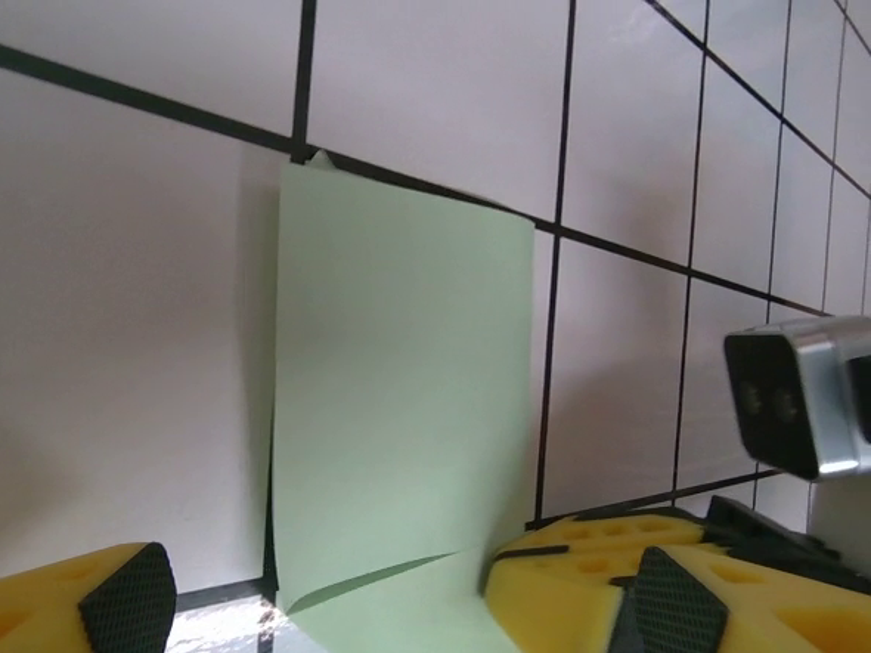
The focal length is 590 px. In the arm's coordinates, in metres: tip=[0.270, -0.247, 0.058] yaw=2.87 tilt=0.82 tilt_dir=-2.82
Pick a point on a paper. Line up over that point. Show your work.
Paper: at (403, 399)
Where the gripper would land: (257, 503)
Gap right in the image ≈ 0.042 m
Gap up in the image ≈ 0.020 m
Image right, in the arm's axes = (cos(yaw), sin(yaw)) = (cos(2.87), sin(2.87)) = (-0.963, 0.268)
Image up, in the arm's axes = (-sin(yaw), cos(yaw)) = (-0.268, -0.963)
Move = gap right × image right + gap up × image up = 0.042 × (-0.963, 0.268) + 0.020 × (-0.268, -0.963) = (-0.046, -0.008) m
New position = tip + move = (0.270, -0.247) + (-0.046, -0.008) = (0.224, -0.255) m
Distance to move = √((-0.046)² + (-0.008)²) = 0.047 m
Lined up to begin with (within 0.02 m)? 0.047 ≥ 0.02, so no
